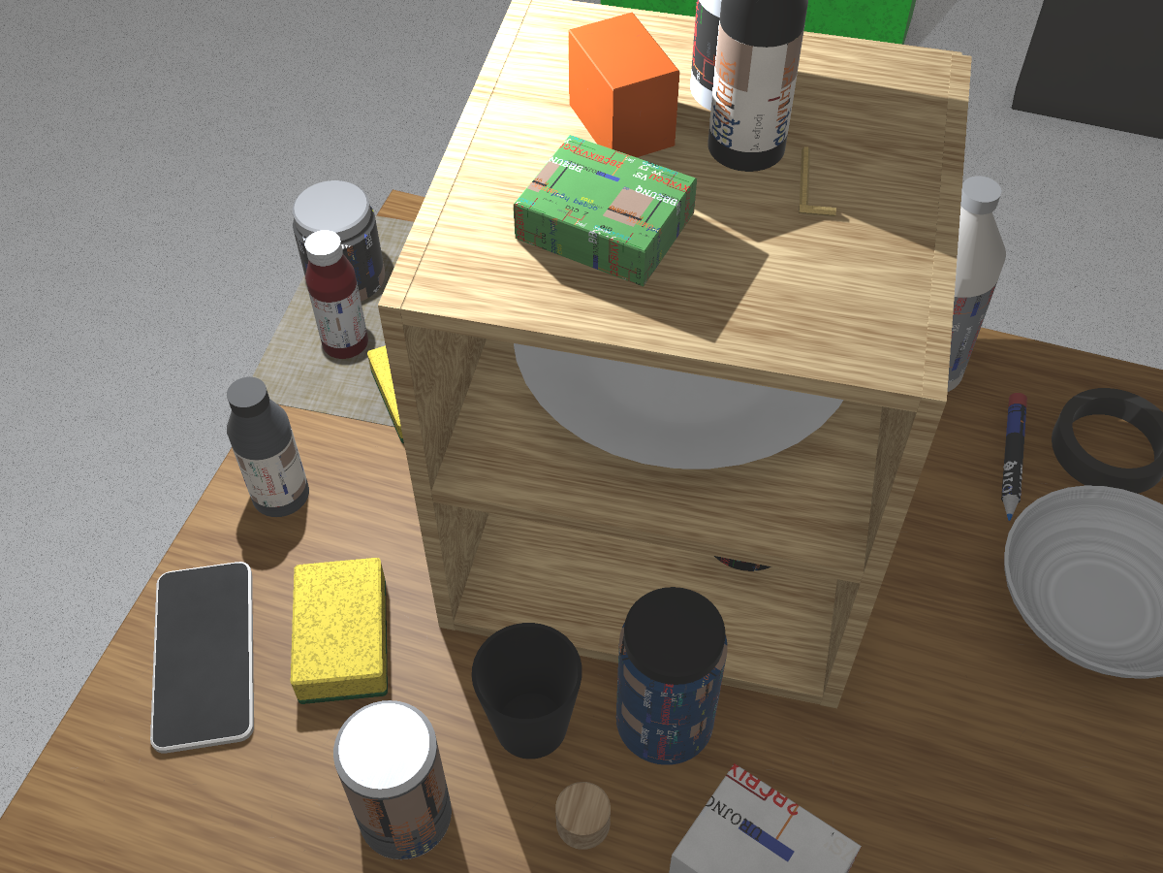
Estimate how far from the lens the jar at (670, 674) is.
Roughly 82.7 cm.
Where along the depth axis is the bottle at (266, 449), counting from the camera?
About 99.9 cm from the camera.
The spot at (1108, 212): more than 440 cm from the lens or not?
no
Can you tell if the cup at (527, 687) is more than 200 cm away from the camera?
no
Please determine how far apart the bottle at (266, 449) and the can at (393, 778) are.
Just about 30.9 cm.
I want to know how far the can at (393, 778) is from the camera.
Roughly 80.6 cm.
